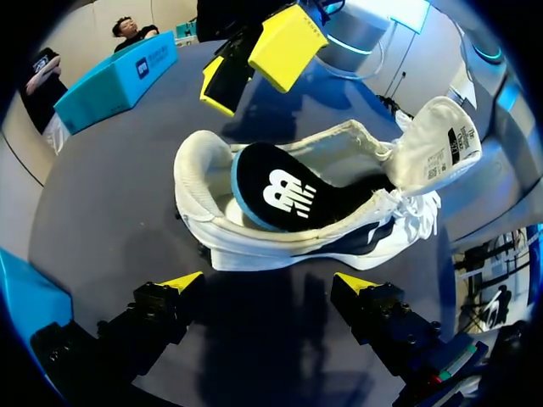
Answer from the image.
Looking at this photo, is the white logo at (283,195) or pixel (337,225) farther from where the picture was taken? Tell me briefly. -> The white logo at (283,195).
How far into the scene is pixel (391,116), counting from the camera? Tell me briefly. -> Close to 33.9 cm.
Estimate the camera's range to pixel (371,238). Tell me briefly. -> About 13.0 cm from the camera.
Quick one: depth of pixel (409,162)? Answer in a sentence. -> Its depth is about 10.5 cm.
